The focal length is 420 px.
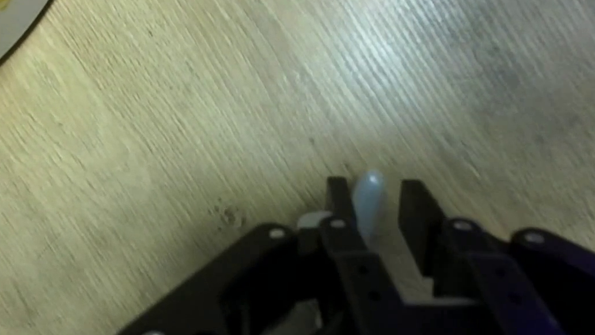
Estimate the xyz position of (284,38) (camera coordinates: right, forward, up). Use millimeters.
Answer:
(-7, 224, 68)

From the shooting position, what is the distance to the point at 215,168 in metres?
0.233

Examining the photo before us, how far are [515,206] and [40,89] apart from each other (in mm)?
267

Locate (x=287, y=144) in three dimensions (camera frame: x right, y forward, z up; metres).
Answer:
(-0.006, 0.229, 0.013)

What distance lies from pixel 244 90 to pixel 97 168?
0.095m

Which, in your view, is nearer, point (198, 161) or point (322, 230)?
point (322, 230)

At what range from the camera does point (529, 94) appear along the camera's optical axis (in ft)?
0.711

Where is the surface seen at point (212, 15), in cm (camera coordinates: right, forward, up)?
(-4.5, 22.6, 8.1)

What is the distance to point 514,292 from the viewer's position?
0.291 feet

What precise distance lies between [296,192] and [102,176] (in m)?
0.111

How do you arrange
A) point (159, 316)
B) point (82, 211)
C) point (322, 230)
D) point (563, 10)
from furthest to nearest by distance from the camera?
point (82, 211), point (563, 10), point (322, 230), point (159, 316)

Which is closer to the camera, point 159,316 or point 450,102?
point 159,316

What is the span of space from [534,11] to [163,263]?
237 mm

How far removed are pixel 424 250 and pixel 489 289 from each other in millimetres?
49

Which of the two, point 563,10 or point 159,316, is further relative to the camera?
point 563,10

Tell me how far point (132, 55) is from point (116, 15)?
0.076 feet

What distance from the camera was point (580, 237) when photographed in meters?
0.221

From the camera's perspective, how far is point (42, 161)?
0.241 m

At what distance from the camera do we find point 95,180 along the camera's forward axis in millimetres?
239

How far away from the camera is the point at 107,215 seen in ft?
0.789

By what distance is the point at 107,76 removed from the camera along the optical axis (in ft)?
0.765

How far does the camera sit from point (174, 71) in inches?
9.05

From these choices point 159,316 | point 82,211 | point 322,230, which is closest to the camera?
point 159,316
